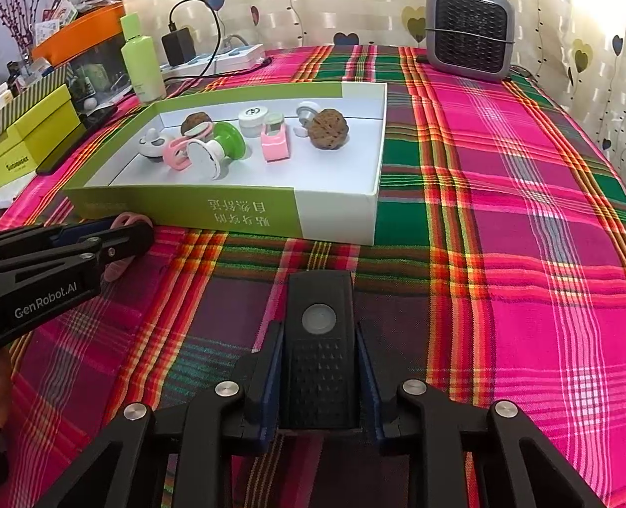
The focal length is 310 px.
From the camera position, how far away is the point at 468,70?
307 mm

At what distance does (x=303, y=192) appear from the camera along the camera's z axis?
0.454 ft

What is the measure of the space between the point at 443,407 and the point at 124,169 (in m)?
0.31

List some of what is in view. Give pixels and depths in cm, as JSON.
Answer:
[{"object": "green-and-white box lid", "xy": [238, 213], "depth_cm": 15.9}, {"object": "grey mini heater", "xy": [470, 31], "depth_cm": 26.6}]

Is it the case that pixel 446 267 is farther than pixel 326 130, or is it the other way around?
pixel 326 130

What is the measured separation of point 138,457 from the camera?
0.164 feet

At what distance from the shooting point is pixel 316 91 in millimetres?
233

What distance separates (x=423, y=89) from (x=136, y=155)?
0.31m

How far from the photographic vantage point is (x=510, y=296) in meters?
0.13

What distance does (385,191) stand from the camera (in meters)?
0.18

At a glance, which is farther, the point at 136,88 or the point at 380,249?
the point at 136,88

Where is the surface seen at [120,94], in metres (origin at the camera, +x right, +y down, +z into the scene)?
(-0.420, -0.348, 0.506)

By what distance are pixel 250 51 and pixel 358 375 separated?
0.48m

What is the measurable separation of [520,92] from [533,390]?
38.0 cm

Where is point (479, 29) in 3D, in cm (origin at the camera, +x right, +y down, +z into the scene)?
(20.3, -27.5, 25.8)

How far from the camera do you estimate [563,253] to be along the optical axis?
0.448 feet

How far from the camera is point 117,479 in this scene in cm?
4.2

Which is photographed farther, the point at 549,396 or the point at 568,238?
the point at 568,238
